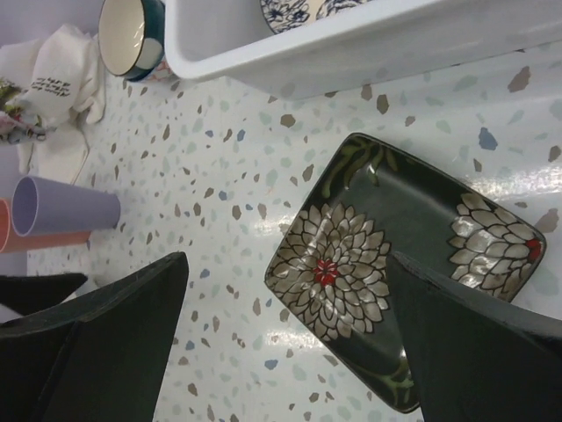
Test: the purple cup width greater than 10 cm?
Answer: no
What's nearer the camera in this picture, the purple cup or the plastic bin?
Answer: the plastic bin
